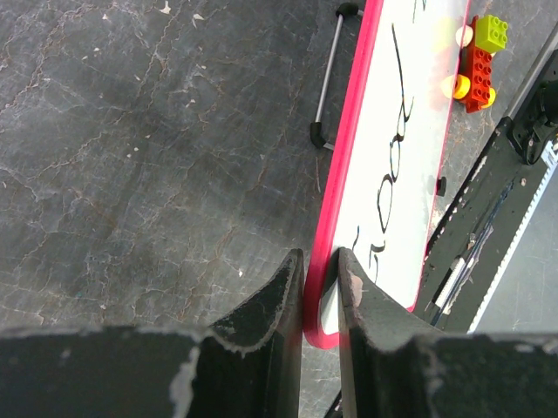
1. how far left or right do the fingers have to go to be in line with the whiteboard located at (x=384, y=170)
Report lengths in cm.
Laterally, the whiteboard located at (x=384, y=170) lies away from the gripper tips by 3.1 cm to the right.
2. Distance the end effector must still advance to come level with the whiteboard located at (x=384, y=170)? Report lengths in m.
Measured along the approach axis, the fingertips are short of the whiteboard located at (x=384, y=170) by 0.051 m.
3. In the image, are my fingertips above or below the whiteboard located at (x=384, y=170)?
The fingertips appear below the whiteboard located at (x=384, y=170) in the image.
